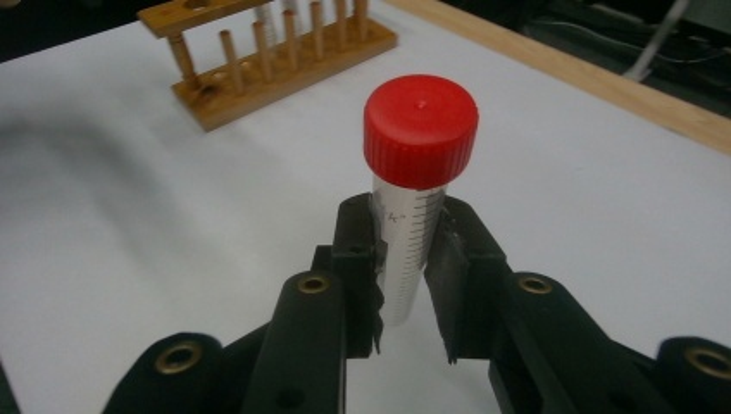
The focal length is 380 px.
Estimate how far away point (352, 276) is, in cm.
7.7
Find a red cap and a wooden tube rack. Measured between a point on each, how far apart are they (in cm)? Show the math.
Red cap: at (419, 121), depth ≈ 5.9 cm
Wooden tube rack: at (221, 94), depth ≈ 35.0 cm
Gap across the image ≈ 17.0 cm
Depth gap = 35.0 − 5.9 = 29.1 cm
Total distance = √(gap across the image² + depth gap²) = √(17.0² + 29.1²) = 33.7 cm
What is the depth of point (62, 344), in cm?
21.9
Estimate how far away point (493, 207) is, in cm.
29.0
